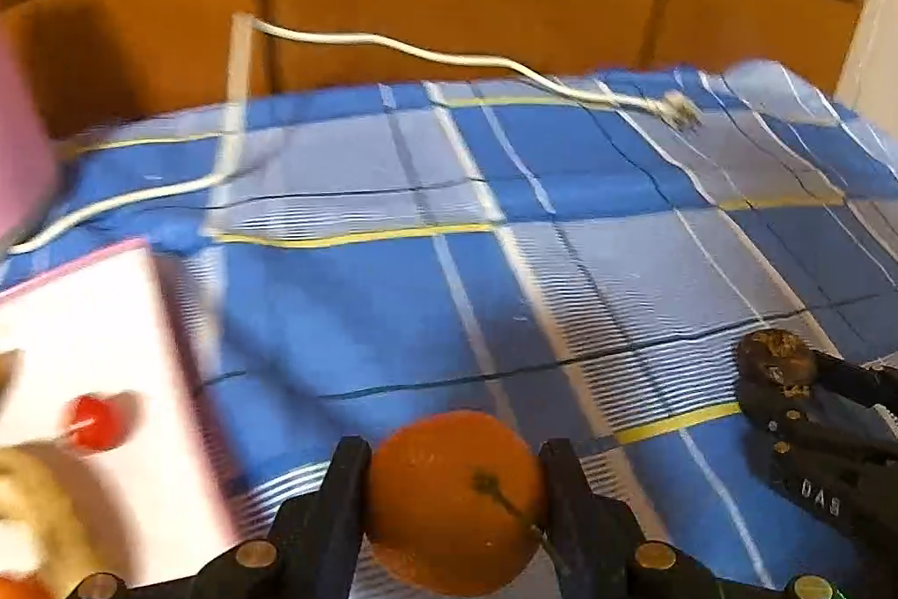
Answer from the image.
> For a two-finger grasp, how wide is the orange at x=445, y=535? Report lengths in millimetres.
35
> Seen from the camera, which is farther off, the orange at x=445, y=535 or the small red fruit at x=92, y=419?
small red fruit
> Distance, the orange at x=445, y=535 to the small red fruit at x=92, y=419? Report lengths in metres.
0.173
